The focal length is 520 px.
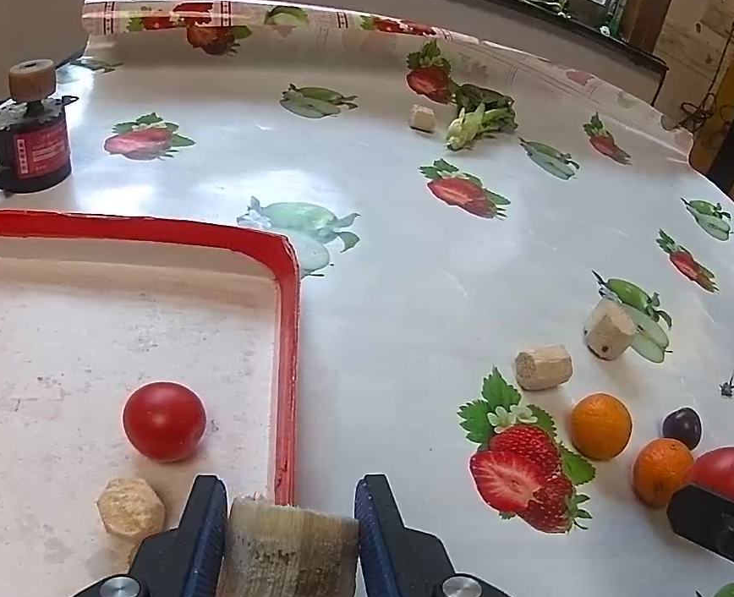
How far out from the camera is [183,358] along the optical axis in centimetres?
23.3

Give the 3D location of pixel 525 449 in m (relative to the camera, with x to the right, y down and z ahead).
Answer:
(0.081, 0.073, 0.246)

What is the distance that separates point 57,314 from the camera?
0.23 metres

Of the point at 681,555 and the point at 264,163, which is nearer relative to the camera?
the point at 681,555

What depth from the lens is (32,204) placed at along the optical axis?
0.995ft

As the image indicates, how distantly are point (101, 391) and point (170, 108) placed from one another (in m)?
0.33

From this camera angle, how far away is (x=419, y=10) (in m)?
1.19

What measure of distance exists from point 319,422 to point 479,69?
0.55 m

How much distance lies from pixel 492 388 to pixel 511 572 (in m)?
0.10

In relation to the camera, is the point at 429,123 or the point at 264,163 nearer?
the point at 264,163

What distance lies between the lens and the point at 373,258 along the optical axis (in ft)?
1.08

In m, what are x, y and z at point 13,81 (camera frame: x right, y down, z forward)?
(-0.222, -0.152, 0.264)

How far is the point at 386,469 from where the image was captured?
219mm

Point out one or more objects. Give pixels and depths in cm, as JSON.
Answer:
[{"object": "red tomato", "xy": [163, 419], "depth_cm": 18.0}, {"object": "black-red jar", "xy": [30, 140], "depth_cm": 28.8}, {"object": "beige banana chunk", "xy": [287, 577], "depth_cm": 9.7}, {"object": "red tray", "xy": [290, 343], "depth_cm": 22.3}]

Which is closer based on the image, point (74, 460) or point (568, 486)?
point (74, 460)

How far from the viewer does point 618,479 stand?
0.806 feet

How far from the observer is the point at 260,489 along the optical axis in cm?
19.5

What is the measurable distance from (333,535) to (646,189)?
64.6 centimetres
